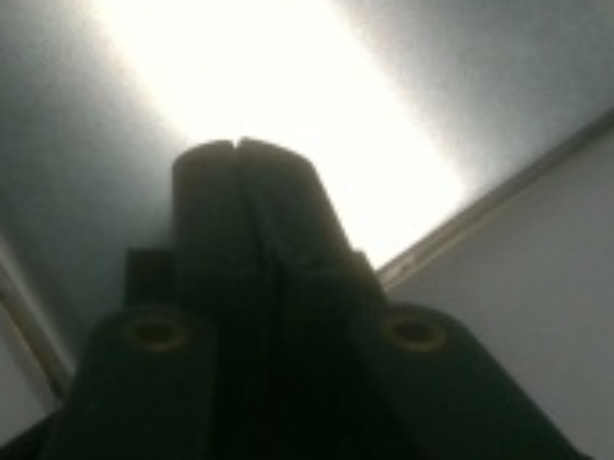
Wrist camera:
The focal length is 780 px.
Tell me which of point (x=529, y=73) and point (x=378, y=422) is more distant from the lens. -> point (x=529, y=73)
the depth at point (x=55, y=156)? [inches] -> 5 inches
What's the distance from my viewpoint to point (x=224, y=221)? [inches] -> 3 inches
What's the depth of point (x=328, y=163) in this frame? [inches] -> 5 inches
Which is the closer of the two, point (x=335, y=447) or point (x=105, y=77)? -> point (x=335, y=447)
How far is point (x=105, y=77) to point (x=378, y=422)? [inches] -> 3 inches
